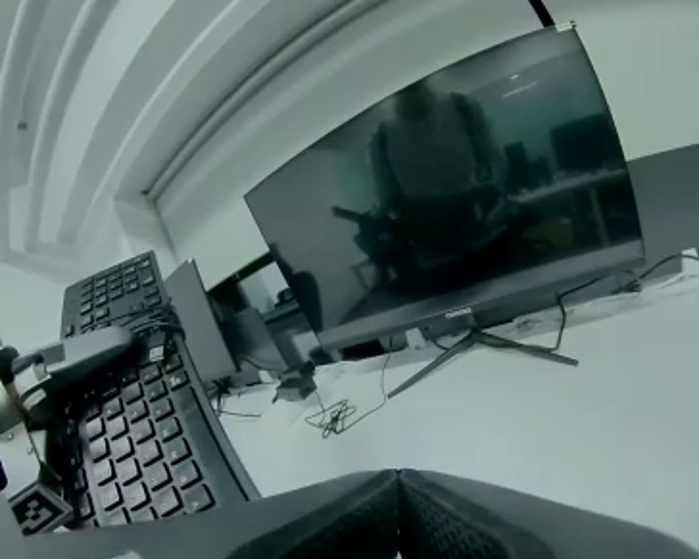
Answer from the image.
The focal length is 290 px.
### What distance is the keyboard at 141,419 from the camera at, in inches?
7.8

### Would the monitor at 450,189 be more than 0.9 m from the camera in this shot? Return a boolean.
false

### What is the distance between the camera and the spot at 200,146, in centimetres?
126.6

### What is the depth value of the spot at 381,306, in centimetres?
55.0

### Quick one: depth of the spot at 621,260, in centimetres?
33.6

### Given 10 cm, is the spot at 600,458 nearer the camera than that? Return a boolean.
false

